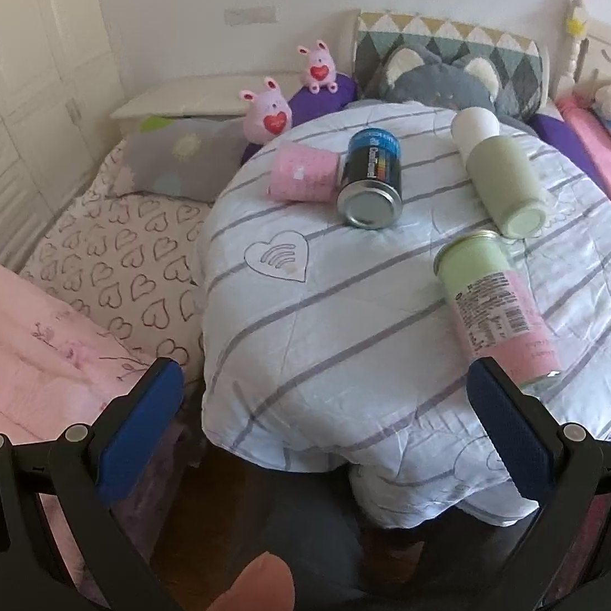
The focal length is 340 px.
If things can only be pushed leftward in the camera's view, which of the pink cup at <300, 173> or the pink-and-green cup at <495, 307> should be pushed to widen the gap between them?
The pink cup
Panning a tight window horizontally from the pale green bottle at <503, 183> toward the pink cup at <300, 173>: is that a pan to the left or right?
Left
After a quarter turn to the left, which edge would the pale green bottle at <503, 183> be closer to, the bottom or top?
Top
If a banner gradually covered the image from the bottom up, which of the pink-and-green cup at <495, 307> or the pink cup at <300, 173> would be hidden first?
The pink-and-green cup
